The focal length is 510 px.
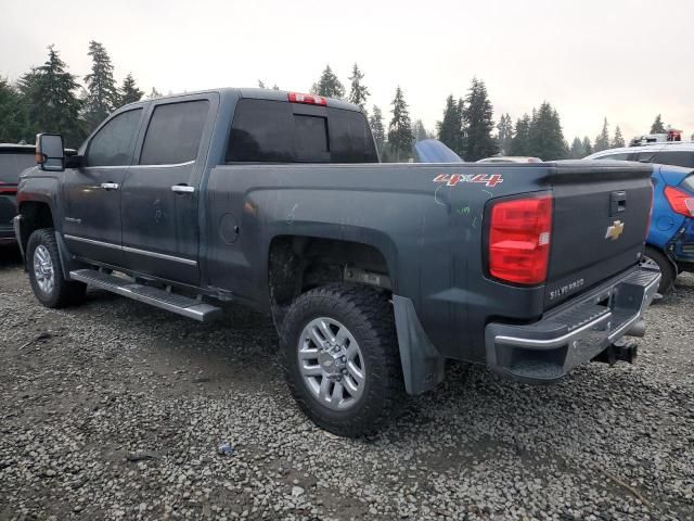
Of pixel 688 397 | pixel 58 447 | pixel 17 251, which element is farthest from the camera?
pixel 17 251

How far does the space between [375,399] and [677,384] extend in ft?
7.87

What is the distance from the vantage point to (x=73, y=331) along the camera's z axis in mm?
4703

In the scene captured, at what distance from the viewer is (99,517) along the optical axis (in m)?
2.29

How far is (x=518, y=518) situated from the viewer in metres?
2.28

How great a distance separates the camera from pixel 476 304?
2.30 m

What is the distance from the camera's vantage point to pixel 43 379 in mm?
3676

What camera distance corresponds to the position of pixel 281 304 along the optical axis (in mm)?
3334

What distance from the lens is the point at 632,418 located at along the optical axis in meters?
3.14

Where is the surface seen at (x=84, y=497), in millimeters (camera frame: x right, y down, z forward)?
(-1248, 1124, 2416)

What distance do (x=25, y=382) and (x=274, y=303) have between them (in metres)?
1.95

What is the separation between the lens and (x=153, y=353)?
13.8 feet

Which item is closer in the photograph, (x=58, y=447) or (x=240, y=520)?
(x=240, y=520)

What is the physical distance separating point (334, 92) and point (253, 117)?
73764mm

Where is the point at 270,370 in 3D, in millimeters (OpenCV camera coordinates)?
(-579, 834, 3859)

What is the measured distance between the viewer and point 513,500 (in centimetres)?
239

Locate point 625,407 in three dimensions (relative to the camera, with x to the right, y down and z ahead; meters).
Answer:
(1.79, 0.95, 3.28)

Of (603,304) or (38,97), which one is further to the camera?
(38,97)

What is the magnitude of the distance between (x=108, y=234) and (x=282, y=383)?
213 cm

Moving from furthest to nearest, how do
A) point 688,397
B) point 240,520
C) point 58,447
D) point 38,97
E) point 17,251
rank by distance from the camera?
point 38,97, point 17,251, point 688,397, point 58,447, point 240,520

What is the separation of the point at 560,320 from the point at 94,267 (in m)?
4.48

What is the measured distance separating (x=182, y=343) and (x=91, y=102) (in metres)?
70.4

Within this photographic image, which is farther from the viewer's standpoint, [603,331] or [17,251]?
[17,251]
